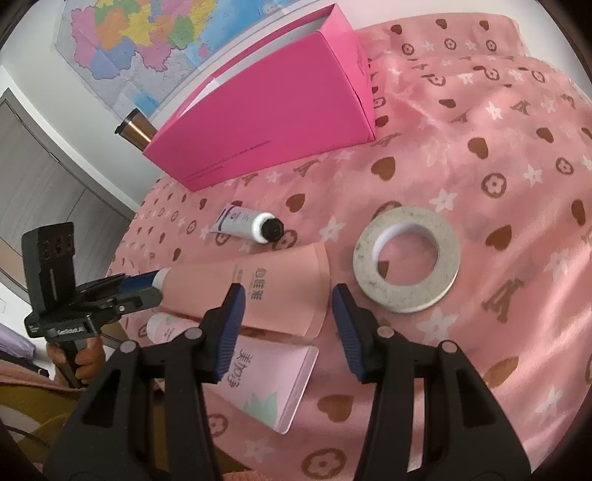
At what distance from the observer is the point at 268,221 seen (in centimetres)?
16.6

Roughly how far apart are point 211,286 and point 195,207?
0.580ft

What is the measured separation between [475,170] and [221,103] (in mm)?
210

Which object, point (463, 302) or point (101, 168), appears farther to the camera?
point (101, 168)

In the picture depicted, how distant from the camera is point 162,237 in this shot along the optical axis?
12.52 inches

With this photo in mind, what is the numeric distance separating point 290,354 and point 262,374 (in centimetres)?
1.9

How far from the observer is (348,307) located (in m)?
0.094

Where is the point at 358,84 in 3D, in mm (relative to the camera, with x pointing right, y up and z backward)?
(61, 126, -157)

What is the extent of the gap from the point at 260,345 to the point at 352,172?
0.135 m

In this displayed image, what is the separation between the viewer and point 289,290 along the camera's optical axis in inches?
5.20

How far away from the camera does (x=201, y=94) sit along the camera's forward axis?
14.02 inches

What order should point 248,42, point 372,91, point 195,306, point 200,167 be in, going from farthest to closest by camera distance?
point 248,42 → point 200,167 → point 372,91 → point 195,306

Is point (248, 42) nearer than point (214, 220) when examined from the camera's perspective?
No

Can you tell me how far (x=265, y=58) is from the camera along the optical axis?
0.429 ft

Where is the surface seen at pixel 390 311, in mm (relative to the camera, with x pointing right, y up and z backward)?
(51, -39, -101)

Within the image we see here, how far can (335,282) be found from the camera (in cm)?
13.1

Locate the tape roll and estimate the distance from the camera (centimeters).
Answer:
(406,259), 11.2 centimeters

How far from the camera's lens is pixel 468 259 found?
89mm
